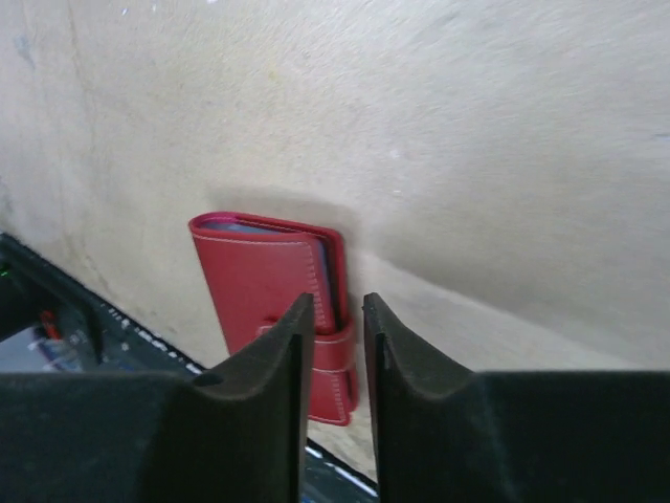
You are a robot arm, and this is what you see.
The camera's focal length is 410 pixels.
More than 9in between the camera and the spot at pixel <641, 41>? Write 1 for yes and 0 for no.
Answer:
0
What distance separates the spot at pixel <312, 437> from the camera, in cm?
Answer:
The spot at pixel <312, 437> lies at roughly 25.8cm from the camera.
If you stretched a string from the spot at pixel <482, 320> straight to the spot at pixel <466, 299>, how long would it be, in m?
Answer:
The distance from the spot at pixel <482, 320> to the spot at pixel <466, 299> is 0.010m.
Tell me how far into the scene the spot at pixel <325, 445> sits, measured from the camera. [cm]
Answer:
The spot at pixel <325, 445> appears at a camera distance of 25.5cm.
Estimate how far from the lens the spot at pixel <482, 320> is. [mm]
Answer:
The range from the camera to the spot at pixel <482, 320> is 154mm.
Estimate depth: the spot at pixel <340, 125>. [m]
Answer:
From the lens, the spot at pixel <340, 125> is about 0.147m away.
